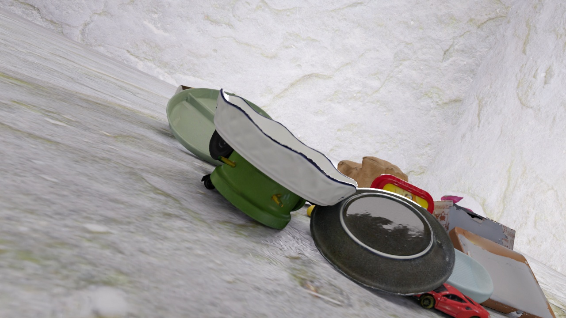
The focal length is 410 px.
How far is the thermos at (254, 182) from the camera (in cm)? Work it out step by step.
Edges: (211, 137), (301, 207)
Real span parallel to the image plane: about 19.0 cm
Span in the image = sqrt((301 - 211)^2 + (207 - 137)^2) = 114 px
Distance = focal length * real span / span in the image = 410 * 19.0 / 114 = 68.3 cm
